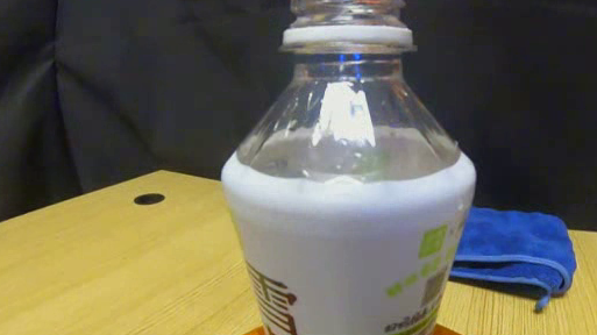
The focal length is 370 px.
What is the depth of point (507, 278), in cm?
31.0
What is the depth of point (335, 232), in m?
0.070
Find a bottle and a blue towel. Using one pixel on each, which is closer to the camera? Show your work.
Bottle: at (350, 176), depth ≈ 7.3 cm
Blue towel: at (516, 251), depth ≈ 33.2 cm
Comparison: 7.3 < 33.2
Closer: bottle
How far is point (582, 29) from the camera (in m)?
0.352
